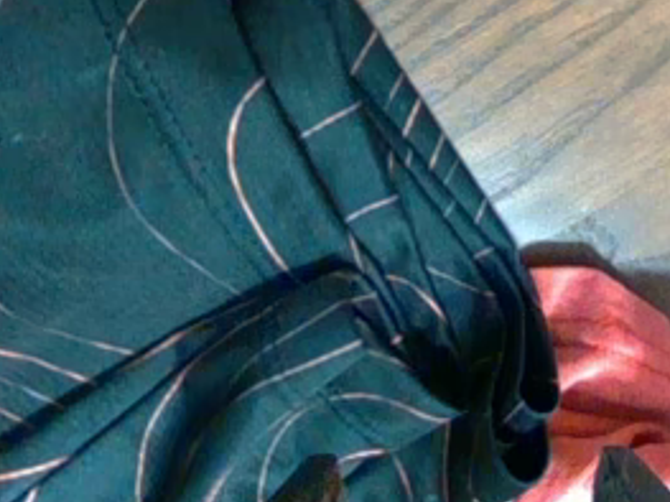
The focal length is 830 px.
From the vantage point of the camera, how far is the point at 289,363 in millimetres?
174

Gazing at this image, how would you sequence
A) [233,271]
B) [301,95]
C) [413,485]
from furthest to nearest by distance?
[413,485], [233,271], [301,95]

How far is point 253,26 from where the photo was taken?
0.465 feet

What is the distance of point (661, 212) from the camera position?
187mm

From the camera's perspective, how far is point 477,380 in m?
0.184

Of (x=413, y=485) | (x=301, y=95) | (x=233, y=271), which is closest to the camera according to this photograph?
(x=301, y=95)

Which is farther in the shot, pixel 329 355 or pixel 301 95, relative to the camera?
pixel 329 355

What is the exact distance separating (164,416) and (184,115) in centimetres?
7.4

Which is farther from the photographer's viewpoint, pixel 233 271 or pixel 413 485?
pixel 413 485

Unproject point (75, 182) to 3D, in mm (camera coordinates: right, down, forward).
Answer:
(-46, -13, 156)

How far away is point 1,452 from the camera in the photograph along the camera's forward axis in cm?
19.4

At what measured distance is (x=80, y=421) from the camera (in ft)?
0.624

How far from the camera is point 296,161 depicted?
149 millimetres

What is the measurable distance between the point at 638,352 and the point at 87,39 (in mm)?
129

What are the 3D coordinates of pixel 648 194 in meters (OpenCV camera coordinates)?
(0.073, -0.013, 0.185)

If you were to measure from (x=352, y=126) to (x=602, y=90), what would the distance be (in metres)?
0.062

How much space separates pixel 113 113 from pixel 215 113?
0.017m

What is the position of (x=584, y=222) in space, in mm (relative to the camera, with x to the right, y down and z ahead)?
(58, -6, 186)

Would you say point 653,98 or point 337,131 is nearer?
point 337,131

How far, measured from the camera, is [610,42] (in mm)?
170

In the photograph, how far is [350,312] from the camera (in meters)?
0.171
